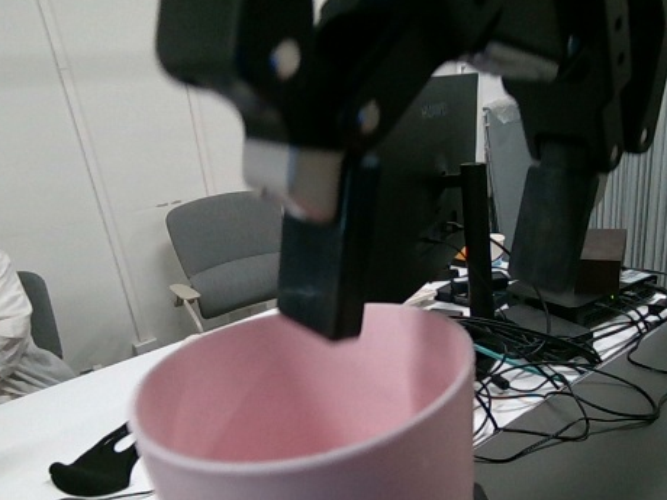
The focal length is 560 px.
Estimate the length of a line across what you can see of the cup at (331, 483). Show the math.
Physical span ≈ 5.8 cm
Endpoints: (154, 483), (471, 483)
Apparent span = 471 − 154 = 317 px
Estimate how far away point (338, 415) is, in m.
0.15
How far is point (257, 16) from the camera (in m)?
0.10
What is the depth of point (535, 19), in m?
0.14
